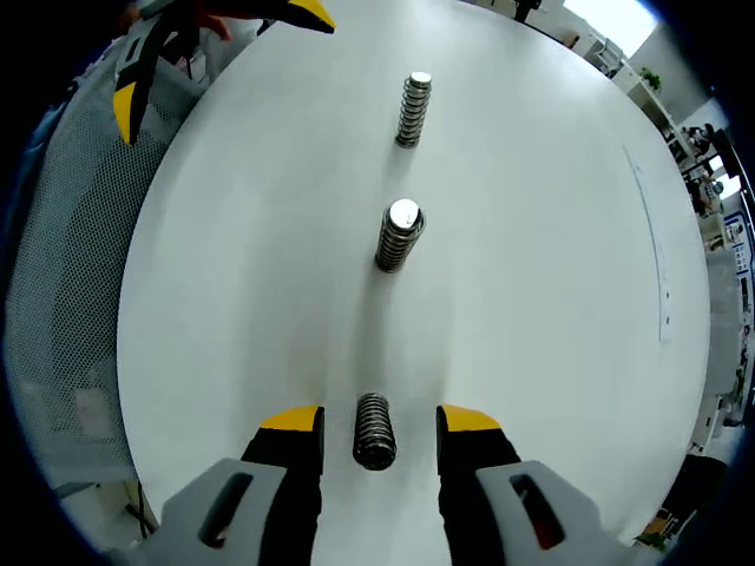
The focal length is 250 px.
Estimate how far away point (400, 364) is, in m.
0.131
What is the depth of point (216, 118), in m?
0.147
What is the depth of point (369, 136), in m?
0.150
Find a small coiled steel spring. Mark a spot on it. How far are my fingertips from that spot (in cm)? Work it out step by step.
Where the fingertips would meet: at (389, 405), depth ≈ 12.5 cm
Small coiled steel spring: at (402, 226), depth ≈ 8.2 cm
Forward = object depth - fingertip depth = 8.2 - 12.5 = -4.3 cm
Right of the fingertips ≈ 0.3 cm
Down from the fingertips ≈ -8.4 cm
Distance = √(forward² + right² + down²) = √((-4.3)² + 0.3² + (-8.4)²) = 9.4 cm
